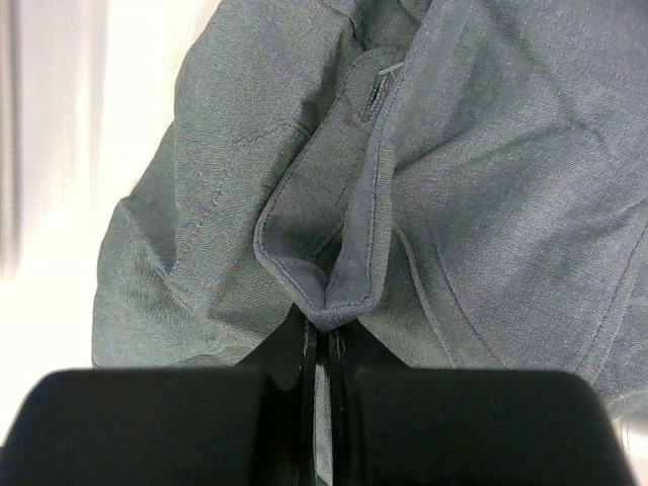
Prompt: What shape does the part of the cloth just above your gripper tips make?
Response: It is folded into a pointed V shape, with the point towards my gripper tips.

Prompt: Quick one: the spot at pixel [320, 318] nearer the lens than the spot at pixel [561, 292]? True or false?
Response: True

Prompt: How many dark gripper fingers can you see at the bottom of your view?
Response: I can see two dark gripper fingers at the bottom.

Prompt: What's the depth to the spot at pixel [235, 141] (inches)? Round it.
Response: About 6 in

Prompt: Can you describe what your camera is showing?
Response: My black gripper is at a crumpled grey garment with stitched seams and a short zip, lying on a pale surface.

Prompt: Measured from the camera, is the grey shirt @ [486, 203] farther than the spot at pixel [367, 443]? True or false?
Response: True

